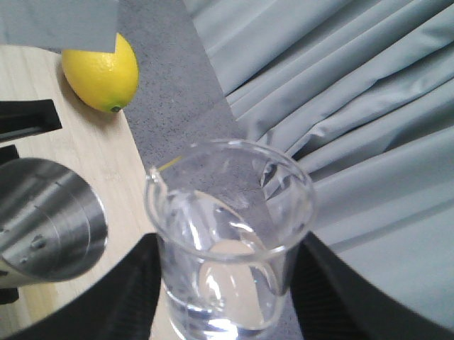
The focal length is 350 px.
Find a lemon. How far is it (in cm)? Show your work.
Pixel: (103, 78)
Endpoints: (71, 87), (138, 66)
Size in pixels = √((138 - 71)² + (87 - 66)²) = 70 px
Physical size ≈ 6.1 cm
Depth = focal length · physical size / size in pixels = 350 · 6.1 / 70 = 30.5 cm
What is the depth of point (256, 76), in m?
0.698
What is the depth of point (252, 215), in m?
0.135
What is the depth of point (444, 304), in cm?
51.3
